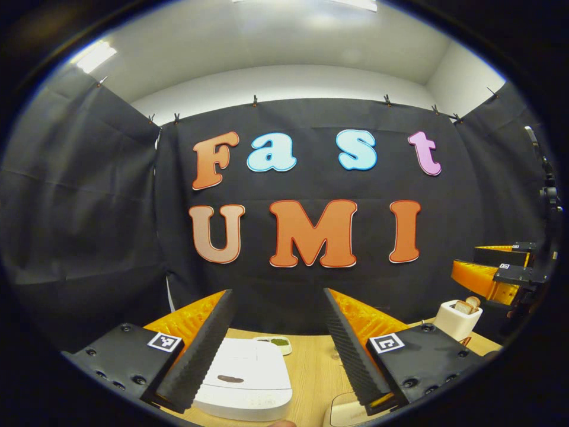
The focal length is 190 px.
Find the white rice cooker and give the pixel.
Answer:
(243, 379)

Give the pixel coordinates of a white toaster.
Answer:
(454, 318)

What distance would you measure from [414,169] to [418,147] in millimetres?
157

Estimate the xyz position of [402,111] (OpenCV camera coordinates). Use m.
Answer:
(0.690, -0.672, 0.786)

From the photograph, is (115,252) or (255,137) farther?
(255,137)

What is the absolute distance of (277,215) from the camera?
2.751 feet

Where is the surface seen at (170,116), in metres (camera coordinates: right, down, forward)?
(-0.879, -0.871, 1.099)

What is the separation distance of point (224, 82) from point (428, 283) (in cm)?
196.6

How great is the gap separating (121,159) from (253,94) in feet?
3.156

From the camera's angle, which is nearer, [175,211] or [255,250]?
[255,250]

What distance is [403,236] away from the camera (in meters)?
0.713

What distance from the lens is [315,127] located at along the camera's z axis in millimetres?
872

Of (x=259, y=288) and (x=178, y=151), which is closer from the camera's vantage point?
(x=259, y=288)

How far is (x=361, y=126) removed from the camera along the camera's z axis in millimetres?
825

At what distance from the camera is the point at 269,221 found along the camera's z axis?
851mm

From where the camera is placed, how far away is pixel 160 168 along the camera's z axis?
40.78 inches

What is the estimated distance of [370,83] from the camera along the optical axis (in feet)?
3.328

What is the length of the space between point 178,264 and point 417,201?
1.350 m

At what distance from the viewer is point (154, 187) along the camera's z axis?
1007mm
